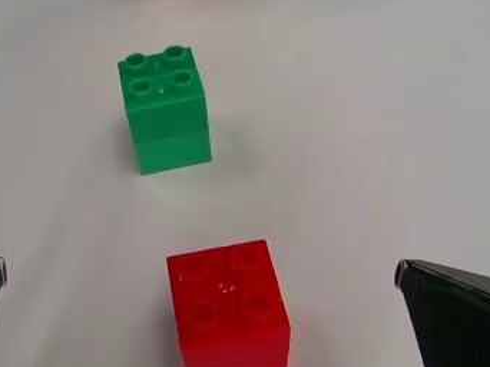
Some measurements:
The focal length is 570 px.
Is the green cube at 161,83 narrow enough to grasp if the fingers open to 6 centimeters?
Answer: yes
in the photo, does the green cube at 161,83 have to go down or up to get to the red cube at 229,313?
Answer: down
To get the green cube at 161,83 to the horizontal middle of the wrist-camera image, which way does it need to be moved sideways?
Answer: right
